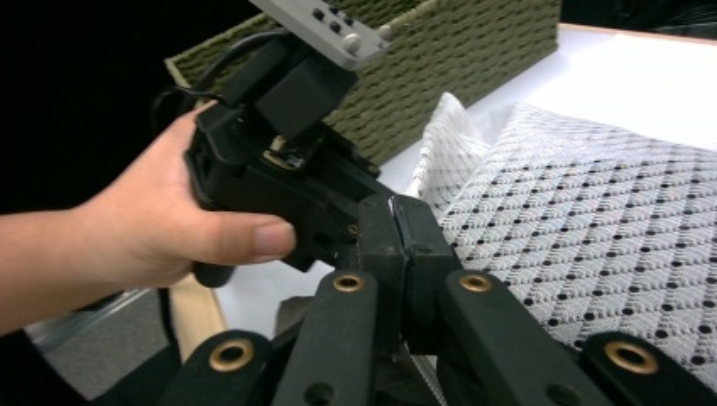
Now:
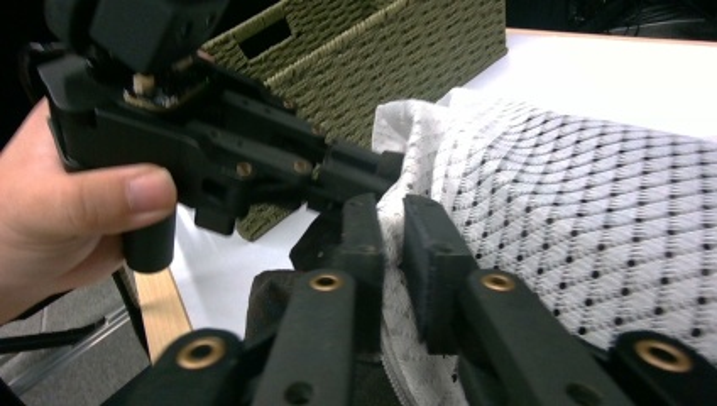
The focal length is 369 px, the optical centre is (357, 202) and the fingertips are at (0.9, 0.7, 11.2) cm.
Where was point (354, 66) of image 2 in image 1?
[400, 56]
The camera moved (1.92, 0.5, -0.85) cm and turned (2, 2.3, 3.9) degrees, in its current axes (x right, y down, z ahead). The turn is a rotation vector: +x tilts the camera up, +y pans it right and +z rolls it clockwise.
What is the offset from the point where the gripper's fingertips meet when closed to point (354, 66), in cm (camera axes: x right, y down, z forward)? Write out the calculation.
In image 1: (400, 56)
Lens distortion: small
Without the rotation = (400, 56) rotated by (-2, -2.3, -3.9) degrees = (375, 69)
Shift in x = 375 − 354 = 21 px
Pixels from centre = 375 − 357 = 18 px
Depth = (focal length × move right − pixels from centre × move ahead) / shift = (369 × 1.92 − 18 × (-0.85)) / 21 = (708.48 − (-15.3)) / 21 = 723.78 / 21 = 34.5 cm
Right of the camera = (x − centre x) × depth / focal length = (354 − 357) × 34.5 / 369 = -0.3 cm
Down from the camera = (y − centre y) × depth / focal length = (66 − 202) × 34.5 / 369 = -12.7 cm
From the fingertips = (right, down, depth) − fingertips = (-0.3, -12.7, 34.5) − (0.9, 0.7, 11.2) = (-1.2, -13.4, 23.3) cm
Is that point where the fingertips would close? no
